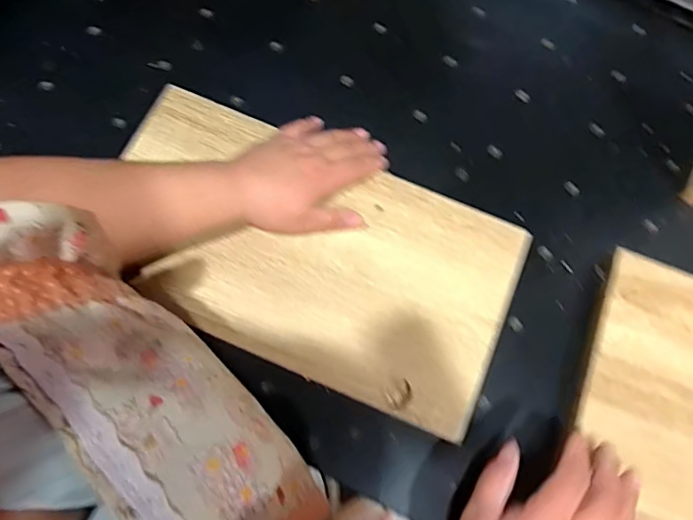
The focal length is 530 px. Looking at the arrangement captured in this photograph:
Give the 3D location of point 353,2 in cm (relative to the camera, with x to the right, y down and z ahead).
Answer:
(0.8, -28.0, 57.1)

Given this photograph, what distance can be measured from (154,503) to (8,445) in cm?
6.0

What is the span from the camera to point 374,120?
0.522 meters

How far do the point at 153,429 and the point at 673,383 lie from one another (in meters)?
0.401

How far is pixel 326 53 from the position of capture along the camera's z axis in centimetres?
55.3

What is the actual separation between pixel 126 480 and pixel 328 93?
417 mm

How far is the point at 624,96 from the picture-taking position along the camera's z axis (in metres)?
0.544

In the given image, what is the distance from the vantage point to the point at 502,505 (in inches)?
13.71

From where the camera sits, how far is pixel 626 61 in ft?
1.822

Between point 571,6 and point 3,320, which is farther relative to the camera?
point 571,6

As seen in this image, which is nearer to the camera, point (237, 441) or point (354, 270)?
point (237, 441)

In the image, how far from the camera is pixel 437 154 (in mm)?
511

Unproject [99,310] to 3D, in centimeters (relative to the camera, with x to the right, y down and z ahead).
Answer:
(-12.7, 2.6, 27.4)

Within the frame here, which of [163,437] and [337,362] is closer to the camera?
[163,437]

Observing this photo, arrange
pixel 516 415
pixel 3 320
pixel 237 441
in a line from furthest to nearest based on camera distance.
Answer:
pixel 516 415 > pixel 237 441 > pixel 3 320

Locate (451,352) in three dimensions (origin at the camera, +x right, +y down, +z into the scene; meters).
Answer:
(0.088, 0.078, 0.438)

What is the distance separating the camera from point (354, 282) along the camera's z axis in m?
0.454

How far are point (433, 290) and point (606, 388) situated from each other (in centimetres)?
15.9

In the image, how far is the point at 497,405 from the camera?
44.2 centimetres

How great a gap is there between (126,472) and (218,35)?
1.543 ft

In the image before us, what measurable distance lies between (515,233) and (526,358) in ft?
0.369

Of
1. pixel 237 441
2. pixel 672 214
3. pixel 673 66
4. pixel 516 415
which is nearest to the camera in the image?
pixel 237 441

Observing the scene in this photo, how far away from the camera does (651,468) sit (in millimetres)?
401
